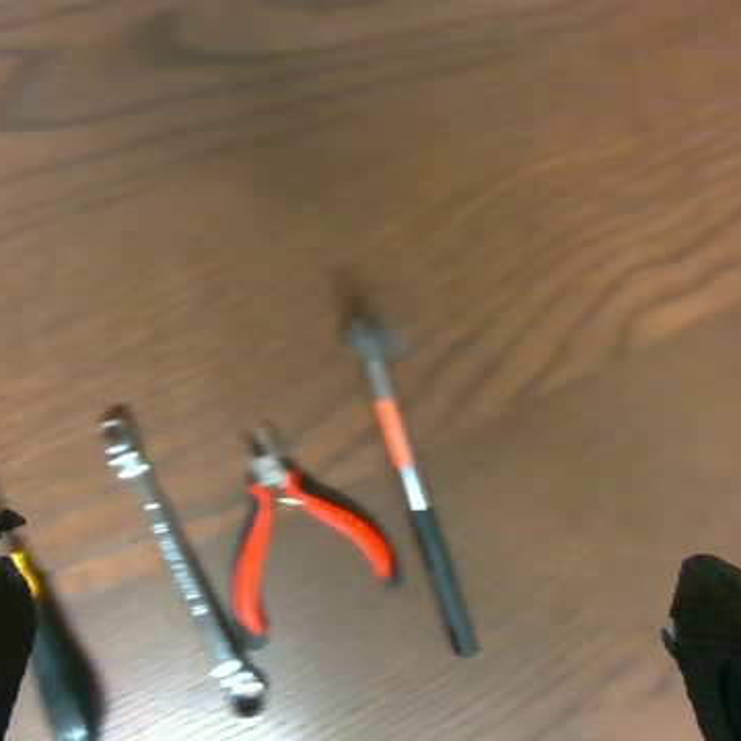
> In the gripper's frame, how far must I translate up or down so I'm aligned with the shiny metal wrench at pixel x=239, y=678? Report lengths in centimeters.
Go 21 cm down.
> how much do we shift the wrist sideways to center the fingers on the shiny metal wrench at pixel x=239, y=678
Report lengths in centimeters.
My estimate is 6 cm to the left.
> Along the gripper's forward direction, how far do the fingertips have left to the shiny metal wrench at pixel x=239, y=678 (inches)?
Roughly 7 in.
